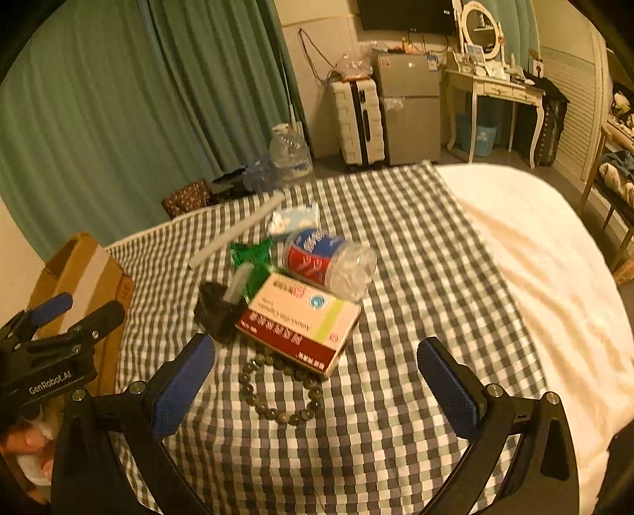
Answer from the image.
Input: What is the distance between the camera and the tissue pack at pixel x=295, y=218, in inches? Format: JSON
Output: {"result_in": 12.6}
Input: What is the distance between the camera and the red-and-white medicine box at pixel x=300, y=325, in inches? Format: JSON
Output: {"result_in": 8.4}
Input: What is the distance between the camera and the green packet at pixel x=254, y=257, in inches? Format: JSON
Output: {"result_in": 11.0}
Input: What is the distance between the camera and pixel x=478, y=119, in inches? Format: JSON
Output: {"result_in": 48.9}
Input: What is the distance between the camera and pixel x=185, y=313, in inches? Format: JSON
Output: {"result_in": 11.0}
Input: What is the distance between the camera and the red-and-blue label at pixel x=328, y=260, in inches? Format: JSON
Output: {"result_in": 8.8}
